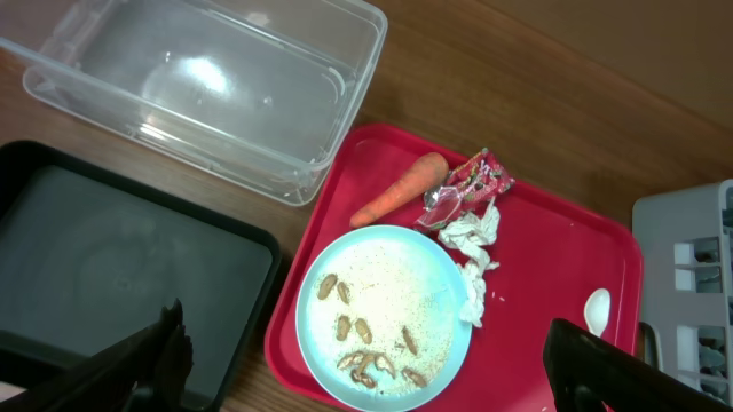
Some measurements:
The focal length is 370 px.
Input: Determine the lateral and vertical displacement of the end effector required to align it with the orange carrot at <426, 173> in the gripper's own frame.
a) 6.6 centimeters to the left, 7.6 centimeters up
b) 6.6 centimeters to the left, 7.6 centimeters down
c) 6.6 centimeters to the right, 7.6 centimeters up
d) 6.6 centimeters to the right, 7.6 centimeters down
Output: d)
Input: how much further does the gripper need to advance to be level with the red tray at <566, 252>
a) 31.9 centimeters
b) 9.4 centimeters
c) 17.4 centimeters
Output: a)
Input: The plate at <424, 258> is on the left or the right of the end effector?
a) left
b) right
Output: b)
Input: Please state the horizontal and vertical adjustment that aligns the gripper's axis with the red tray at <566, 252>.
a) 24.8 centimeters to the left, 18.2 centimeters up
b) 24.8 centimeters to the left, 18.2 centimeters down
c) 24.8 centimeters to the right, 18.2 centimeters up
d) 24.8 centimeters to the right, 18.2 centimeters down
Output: d)
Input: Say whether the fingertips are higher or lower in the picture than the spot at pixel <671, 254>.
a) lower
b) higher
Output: a)
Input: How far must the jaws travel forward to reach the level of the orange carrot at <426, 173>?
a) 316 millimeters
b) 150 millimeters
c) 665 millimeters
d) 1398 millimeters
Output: a)
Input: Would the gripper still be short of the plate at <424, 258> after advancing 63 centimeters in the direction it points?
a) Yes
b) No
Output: b)
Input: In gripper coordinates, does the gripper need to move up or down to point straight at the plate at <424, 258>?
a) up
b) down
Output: b)
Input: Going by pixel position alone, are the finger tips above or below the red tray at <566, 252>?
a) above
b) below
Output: b)
